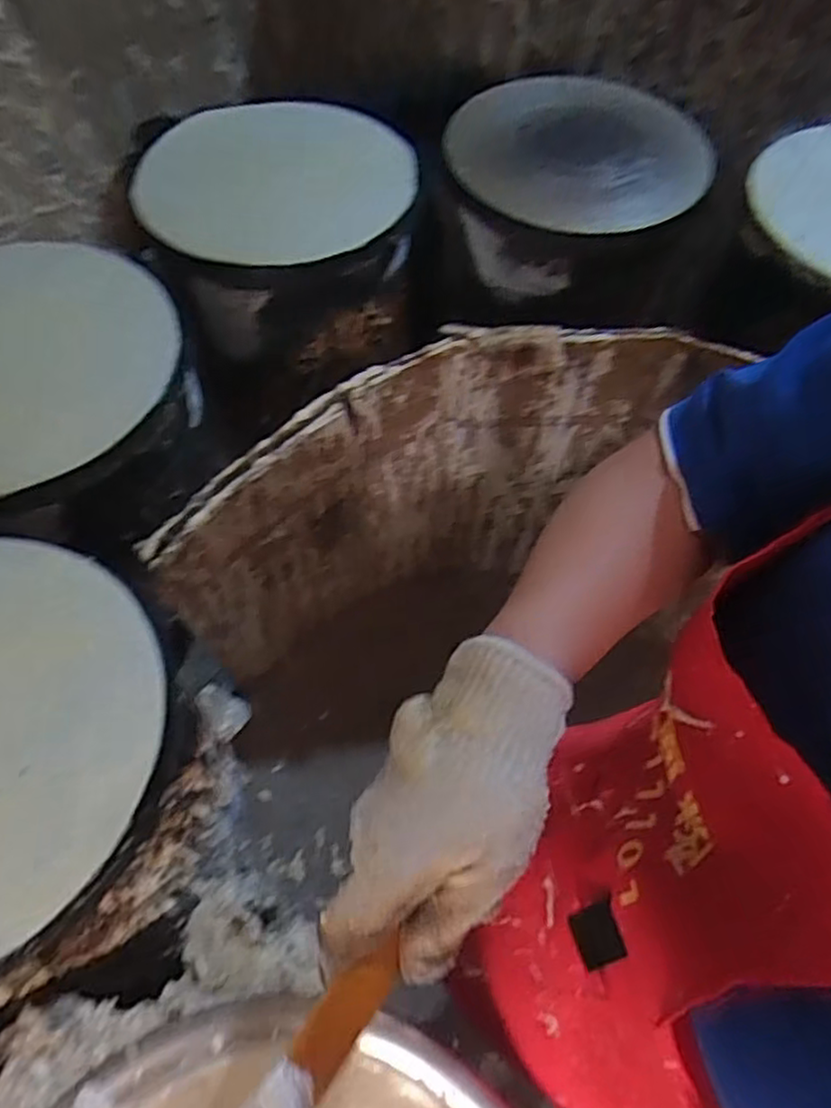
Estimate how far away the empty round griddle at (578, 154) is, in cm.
100.3
